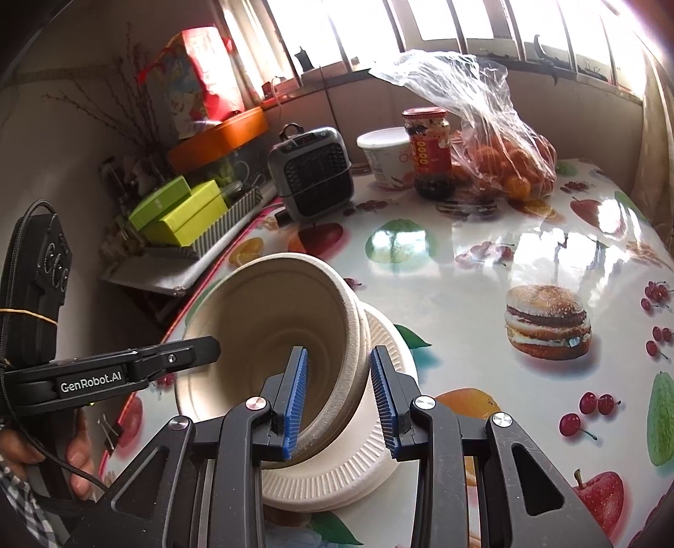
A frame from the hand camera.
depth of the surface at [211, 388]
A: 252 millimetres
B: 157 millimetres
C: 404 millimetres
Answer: B: 157 millimetres
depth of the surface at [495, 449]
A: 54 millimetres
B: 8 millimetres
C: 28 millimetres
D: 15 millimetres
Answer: A: 54 millimetres
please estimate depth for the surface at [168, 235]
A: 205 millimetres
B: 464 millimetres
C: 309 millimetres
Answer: B: 464 millimetres
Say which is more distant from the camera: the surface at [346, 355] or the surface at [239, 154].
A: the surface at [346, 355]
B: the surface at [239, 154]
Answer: B: the surface at [239, 154]
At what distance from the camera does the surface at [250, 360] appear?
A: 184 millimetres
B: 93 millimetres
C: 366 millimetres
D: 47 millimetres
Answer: A: 184 millimetres
